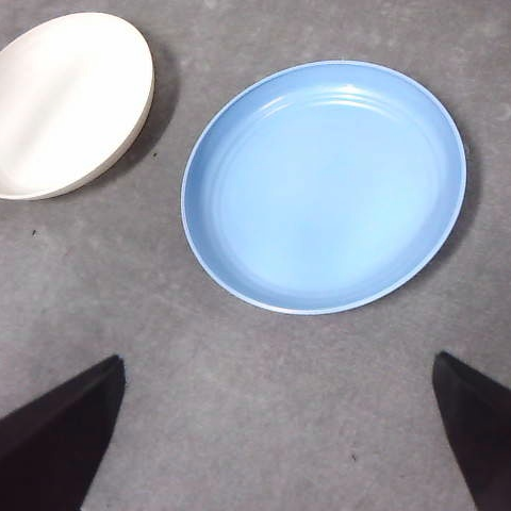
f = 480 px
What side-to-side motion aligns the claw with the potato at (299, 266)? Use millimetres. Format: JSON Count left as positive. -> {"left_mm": null}
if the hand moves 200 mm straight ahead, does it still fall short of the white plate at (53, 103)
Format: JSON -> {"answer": true}
